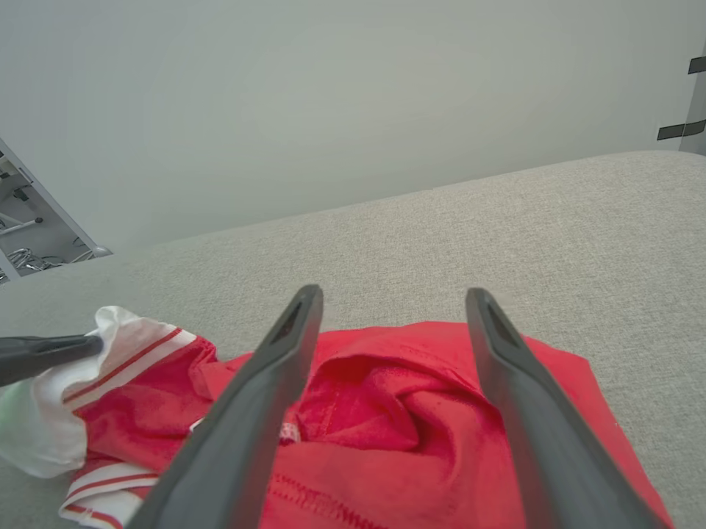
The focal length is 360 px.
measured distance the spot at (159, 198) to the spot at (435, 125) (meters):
0.546
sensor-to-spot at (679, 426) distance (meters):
0.159
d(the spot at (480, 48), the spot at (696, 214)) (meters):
0.338
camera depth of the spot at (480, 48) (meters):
0.465
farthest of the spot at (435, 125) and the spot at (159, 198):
spot at (159, 198)
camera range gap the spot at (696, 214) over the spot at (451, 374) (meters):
0.119
